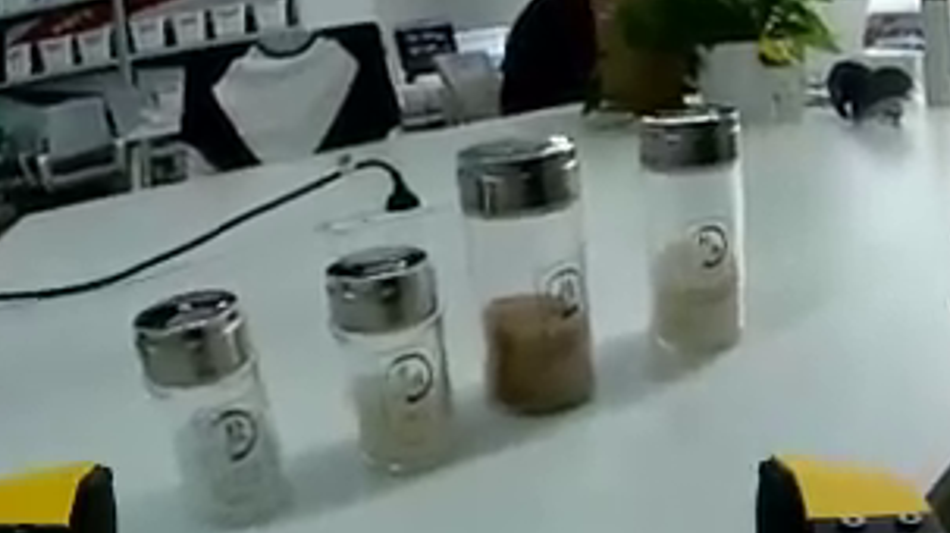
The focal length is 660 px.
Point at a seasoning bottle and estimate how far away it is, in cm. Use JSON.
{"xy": [522, 183], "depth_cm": 27.5}
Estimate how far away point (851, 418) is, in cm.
23.8
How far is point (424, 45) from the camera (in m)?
3.605
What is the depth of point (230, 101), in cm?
137.3
